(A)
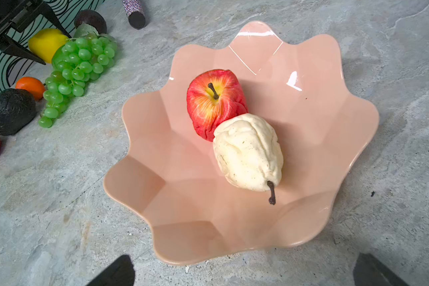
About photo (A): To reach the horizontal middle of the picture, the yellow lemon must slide right.
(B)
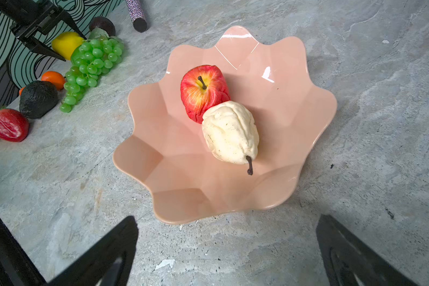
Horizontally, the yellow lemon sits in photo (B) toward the left.
